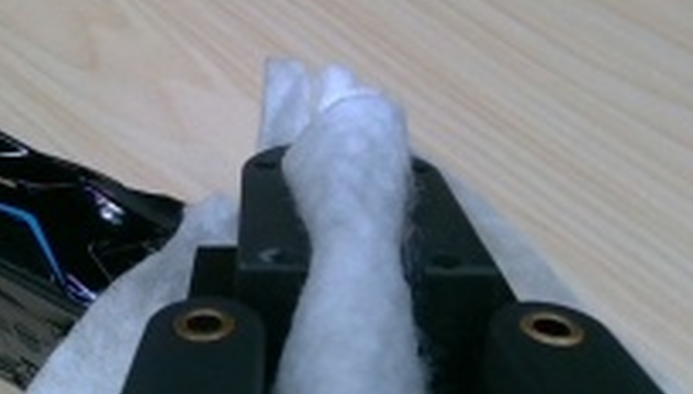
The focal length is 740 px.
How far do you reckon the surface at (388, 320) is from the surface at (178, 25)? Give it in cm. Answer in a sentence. In the real scene, the surface at (388, 320) and the surface at (178, 25) are separated by 19.1 centimeters, point to point.
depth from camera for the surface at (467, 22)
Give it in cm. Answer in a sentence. The depth at the surface at (467, 22) is 27.0 centimeters.
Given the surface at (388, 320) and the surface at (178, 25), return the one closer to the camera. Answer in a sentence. Of the two, the surface at (388, 320) and the surface at (178, 25), the one nearest the camera is the surface at (388, 320).
